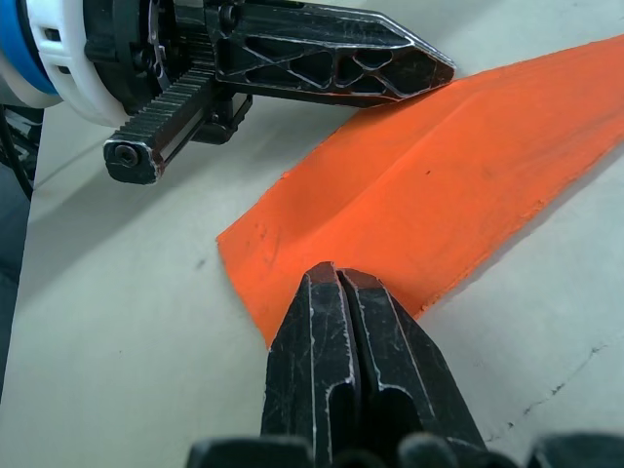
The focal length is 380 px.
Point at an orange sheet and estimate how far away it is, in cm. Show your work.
Pixel: (419, 187)
Opposite edges: (257, 324), (594, 42)
Span in the image = √((594 - 257)² + (324 - 42)²) = 439 px
Physical span ≈ 12.5 cm
Distance = focal length × physical span / span in the image = 380 × 12.5 / 439 = 10.8 cm
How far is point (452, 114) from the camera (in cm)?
11.5
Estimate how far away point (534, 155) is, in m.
0.10
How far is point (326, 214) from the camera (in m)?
0.12
